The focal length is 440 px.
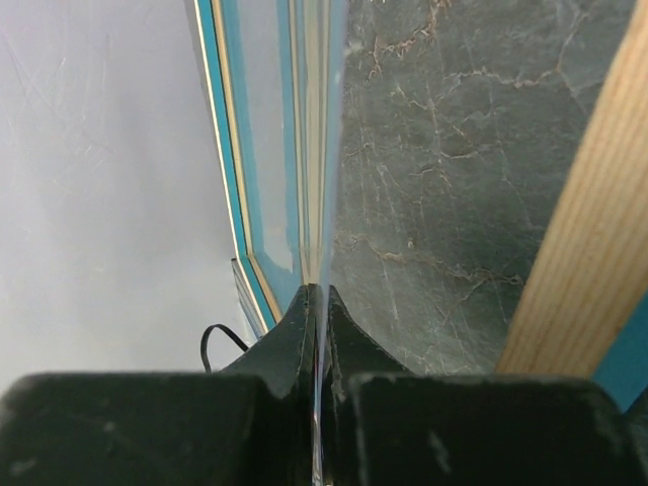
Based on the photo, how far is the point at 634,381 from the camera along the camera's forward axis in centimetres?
7.2

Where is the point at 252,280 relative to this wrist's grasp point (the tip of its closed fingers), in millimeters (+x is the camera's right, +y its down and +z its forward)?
(-65, 18, 263)

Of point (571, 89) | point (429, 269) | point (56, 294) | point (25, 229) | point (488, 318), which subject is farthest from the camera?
point (56, 294)

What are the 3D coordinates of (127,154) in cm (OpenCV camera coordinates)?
(-26.8, -12.1, 59.4)

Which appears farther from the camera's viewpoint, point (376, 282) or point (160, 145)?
point (160, 145)

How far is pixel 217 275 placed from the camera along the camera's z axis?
698 mm

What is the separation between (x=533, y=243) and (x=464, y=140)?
30mm

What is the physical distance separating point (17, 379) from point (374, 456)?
78.1cm

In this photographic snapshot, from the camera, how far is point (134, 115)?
1.908ft

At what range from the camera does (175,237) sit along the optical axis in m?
0.655

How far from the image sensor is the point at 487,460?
0.030 meters

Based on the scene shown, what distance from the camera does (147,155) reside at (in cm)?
60.4

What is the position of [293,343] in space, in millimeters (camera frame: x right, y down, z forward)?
(-6, 21, 92)

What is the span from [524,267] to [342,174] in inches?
3.92

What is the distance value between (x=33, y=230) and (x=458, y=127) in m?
0.637

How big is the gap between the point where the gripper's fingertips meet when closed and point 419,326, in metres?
0.037

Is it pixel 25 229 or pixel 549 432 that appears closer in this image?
pixel 549 432

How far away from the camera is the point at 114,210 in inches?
24.07

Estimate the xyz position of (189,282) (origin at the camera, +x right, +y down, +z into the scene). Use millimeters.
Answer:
(-210, 63, 686)

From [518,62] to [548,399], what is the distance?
2.89 inches

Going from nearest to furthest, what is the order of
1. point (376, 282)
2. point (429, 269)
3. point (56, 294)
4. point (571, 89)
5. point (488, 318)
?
point (571, 89)
point (488, 318)
point (429, 269)
point (376, 282)
point (56, 294)

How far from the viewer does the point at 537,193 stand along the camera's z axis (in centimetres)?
8.9

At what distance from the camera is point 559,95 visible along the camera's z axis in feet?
0.258

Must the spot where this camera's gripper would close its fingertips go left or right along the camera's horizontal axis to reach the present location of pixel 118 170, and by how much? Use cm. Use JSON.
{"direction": "left", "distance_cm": 27.9}

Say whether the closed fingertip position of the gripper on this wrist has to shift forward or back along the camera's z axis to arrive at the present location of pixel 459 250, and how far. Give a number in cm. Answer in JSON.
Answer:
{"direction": "back", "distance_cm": 3.0}

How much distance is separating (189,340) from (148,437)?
0.732 m
